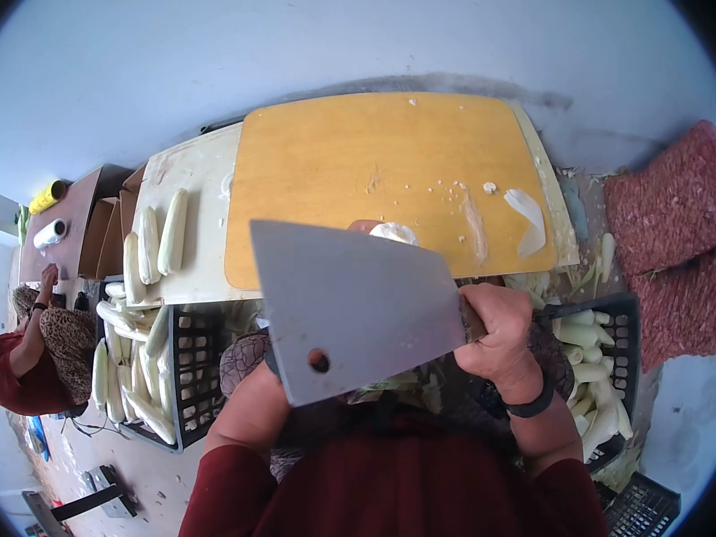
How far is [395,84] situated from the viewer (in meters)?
0.495

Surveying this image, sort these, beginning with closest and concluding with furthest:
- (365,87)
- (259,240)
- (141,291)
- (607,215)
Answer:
(259,240) → (141,291) → (365,87) → (607,215)

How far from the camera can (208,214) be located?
465 millimetres

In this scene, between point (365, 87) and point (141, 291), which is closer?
point (141, 291)

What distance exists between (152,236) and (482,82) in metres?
0.778

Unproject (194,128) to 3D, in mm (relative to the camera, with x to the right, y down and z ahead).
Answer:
(-416, -362, 547)

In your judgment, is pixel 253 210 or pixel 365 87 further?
pixel 365 87

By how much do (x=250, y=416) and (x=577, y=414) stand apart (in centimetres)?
67.2

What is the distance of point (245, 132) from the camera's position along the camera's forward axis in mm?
477

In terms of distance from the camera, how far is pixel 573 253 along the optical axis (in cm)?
41.7

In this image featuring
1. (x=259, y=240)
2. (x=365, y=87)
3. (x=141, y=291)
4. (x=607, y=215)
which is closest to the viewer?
(x=259, y=240)

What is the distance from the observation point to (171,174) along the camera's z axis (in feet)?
1.682

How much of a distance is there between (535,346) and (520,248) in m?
0.166

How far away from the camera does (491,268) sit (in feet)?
1.338

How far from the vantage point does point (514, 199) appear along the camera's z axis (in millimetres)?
426

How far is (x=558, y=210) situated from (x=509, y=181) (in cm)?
12.8

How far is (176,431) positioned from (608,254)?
4.332 feet

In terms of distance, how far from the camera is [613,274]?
0.627 m

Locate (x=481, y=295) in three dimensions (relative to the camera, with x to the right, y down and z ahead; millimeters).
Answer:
(103, 23, 212)

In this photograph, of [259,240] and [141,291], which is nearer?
[259,240]

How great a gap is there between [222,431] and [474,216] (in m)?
0.474

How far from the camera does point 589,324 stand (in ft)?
1.582

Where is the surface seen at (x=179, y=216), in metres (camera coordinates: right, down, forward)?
(-0.349, -0.103, 0.451)
